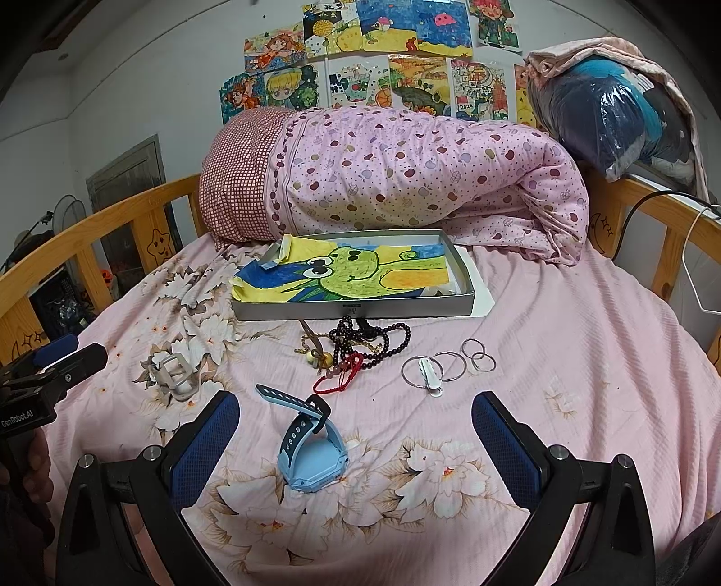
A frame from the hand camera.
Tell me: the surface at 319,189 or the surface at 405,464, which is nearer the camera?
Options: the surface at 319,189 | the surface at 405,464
the surface at 405,464
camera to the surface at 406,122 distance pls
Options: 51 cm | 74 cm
51 cm
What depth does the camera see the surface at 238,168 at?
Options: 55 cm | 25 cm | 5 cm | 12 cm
55 cm
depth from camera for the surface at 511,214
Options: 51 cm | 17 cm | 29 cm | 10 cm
51 cm
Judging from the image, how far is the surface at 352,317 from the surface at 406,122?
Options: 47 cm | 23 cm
47 cm
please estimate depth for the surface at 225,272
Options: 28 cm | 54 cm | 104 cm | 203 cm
54 cm
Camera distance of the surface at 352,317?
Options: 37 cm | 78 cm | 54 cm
37 cm
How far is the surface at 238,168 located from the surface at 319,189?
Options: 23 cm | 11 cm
23 cm
